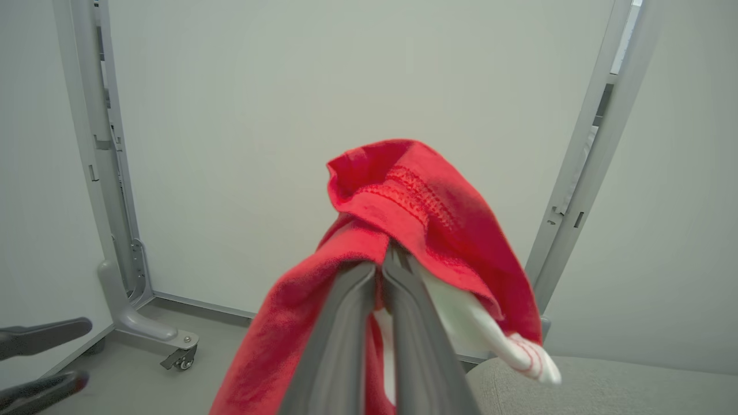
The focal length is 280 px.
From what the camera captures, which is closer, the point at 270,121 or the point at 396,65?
the point at 396,65

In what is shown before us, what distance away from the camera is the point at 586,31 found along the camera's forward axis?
46.8cm

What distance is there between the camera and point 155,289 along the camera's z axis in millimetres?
795

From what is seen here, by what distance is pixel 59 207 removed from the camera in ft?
1.68

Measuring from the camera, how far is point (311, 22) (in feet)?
1.69

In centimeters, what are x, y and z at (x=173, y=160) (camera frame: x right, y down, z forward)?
(-45.5, -10.9, 65.2)

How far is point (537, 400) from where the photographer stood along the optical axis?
332 mm

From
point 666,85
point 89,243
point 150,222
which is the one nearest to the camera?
point 666,85

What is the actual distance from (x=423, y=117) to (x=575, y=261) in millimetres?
452

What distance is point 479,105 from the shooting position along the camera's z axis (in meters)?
0.53

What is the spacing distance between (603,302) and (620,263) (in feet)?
0.33

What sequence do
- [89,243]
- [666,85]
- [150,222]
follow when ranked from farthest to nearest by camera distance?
[150,222], [89,243], [666,85]

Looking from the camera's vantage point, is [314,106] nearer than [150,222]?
Yes

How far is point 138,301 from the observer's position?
76.6 cm

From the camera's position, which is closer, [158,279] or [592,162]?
[592,162]

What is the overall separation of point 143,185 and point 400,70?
0.67m

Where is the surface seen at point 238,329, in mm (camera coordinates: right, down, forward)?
(-375, 356, 811)

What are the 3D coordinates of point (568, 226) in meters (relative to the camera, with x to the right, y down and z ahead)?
(0.422, 0.041, 0.586)

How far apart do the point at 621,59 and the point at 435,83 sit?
1.059 feet

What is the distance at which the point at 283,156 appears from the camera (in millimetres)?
612

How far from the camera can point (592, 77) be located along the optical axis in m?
0.49

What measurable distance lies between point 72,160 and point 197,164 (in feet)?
0.72

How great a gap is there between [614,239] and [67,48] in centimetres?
112.1
